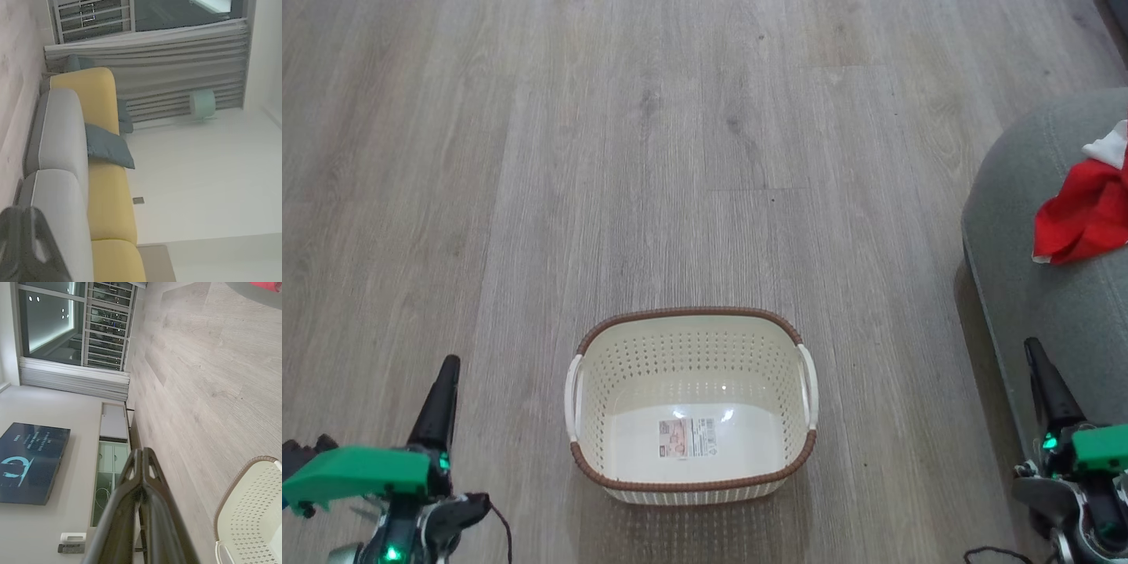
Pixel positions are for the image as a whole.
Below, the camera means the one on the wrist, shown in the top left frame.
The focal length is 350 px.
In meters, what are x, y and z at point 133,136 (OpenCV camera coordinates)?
(-0.106, -0.049, 4.473)

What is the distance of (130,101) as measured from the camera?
4.603 meters

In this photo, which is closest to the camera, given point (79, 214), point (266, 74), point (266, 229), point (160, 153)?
point (79, 214)

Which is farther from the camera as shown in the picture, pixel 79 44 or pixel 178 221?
pixel 79 44

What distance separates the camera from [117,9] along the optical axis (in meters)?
4.473

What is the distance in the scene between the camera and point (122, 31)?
15.152 ft

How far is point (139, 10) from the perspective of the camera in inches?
185.02

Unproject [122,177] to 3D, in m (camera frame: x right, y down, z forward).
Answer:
(-0.161, 0.308, 3.020)

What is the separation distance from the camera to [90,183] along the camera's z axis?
287.5 cm

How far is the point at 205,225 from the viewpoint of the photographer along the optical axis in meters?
3.130

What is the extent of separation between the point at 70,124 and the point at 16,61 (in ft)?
1.963

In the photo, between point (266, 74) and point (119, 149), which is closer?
point (119, 149)

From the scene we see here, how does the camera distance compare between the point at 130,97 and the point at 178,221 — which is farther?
the point at 130,97

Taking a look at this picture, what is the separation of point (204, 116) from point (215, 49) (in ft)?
2.554

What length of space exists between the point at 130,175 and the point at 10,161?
6.555ft

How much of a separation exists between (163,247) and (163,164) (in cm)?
124.6

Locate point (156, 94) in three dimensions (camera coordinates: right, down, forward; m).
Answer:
(0.158, -0.574, 4.623)

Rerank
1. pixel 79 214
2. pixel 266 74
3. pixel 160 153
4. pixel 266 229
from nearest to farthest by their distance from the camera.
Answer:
1. pixel 79 214
2. pixel 266 229
3. pixel 160 153
4. pixel 266 74

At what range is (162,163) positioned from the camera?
3.959m

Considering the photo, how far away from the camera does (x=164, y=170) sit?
3.838m

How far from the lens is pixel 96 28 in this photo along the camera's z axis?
4.507 m

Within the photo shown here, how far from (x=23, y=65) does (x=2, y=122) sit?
0.968 m

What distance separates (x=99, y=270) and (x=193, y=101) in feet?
9.720
